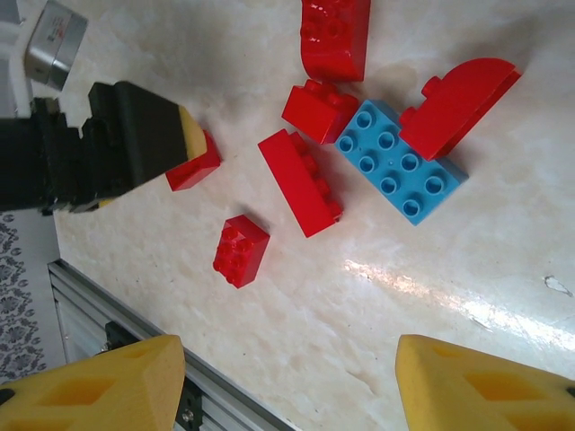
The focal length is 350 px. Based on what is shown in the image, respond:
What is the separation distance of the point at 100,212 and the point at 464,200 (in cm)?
42.0

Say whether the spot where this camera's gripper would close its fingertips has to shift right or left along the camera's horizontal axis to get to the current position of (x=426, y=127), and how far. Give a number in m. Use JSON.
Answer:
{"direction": "right", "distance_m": 0.060}

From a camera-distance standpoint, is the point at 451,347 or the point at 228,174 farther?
the point at 228,174

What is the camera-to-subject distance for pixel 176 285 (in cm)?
37.4

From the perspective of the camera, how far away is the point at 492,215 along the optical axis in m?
0.175

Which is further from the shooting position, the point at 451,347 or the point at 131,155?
the point at 131,155

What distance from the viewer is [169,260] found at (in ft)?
1.217

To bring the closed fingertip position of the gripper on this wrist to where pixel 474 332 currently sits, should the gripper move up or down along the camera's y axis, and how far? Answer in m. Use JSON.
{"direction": "down", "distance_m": 0.028}

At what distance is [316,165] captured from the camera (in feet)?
0.693

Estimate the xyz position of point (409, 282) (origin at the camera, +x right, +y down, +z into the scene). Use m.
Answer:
(0.073, 0.038, 0.211)

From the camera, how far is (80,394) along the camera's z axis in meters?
0.071

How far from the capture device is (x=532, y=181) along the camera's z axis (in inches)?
6.37

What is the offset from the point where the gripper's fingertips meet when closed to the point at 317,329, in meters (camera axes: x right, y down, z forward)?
(0.022, 0.047, 0.172)

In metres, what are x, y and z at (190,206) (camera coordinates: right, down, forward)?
(-0.089, -0.011, 0.326)

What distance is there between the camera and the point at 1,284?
57.4 cm

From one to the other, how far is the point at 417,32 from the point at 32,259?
0.679 metres

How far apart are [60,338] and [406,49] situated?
768 mm

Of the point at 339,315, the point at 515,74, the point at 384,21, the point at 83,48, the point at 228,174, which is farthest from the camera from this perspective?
the point at 83,48

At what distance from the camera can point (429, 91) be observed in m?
0.153

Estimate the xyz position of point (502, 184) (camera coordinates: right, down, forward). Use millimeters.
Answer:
(104, -17, 169)

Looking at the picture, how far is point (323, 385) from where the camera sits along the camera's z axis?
275mm

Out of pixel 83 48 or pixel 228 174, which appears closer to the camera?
pixel 228 174

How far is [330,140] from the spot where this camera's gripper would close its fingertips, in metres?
0.130

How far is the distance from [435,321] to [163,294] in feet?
0.972

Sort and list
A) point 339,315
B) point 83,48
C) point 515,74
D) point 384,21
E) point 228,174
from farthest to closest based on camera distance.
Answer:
point 83,48, point 228,174, point 339,315, point 384,21, point 515,74

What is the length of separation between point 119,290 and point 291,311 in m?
0.293

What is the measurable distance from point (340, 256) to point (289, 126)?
94mm
